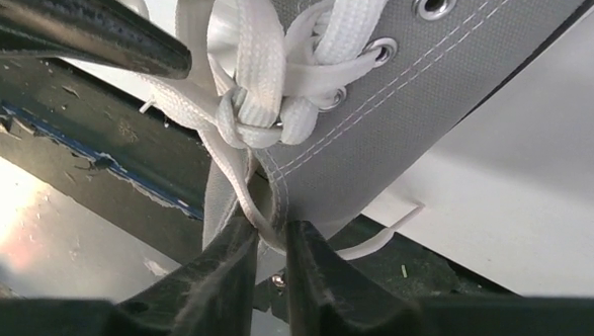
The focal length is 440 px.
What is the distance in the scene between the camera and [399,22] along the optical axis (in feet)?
0.324

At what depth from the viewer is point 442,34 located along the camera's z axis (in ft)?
0.335

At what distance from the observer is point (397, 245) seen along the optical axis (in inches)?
8.62

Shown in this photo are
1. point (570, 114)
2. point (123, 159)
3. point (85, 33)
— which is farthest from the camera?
point (123, 159)

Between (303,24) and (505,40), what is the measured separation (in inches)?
1.90

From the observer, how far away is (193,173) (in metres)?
0.256

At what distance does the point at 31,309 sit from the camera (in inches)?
1.26

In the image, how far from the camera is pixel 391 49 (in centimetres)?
10.3

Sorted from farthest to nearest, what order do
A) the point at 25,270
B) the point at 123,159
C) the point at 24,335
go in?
the point at 25,270 > the point at 123,159 > the point at 24,335

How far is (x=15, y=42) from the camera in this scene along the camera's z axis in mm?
89

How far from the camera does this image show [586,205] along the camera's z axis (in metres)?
0.162

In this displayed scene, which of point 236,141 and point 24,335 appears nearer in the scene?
point 24,335

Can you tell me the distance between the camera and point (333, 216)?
5.95 inches

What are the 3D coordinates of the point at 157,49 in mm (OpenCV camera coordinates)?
(-28, -24, 87)

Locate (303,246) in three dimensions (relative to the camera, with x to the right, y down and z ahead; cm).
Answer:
(0.1, 2.0, 11.0)

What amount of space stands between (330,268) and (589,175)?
0.373ft

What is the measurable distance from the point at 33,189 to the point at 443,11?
38.4cm

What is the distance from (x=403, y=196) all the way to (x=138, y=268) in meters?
0.263

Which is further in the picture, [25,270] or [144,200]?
[25,270]

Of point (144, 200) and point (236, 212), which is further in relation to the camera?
point (144, 200)

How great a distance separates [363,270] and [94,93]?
18.5 cm

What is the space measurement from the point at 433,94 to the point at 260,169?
0.189ft

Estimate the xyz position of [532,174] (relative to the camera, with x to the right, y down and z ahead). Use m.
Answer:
(0.087, 0.002, 0.164)
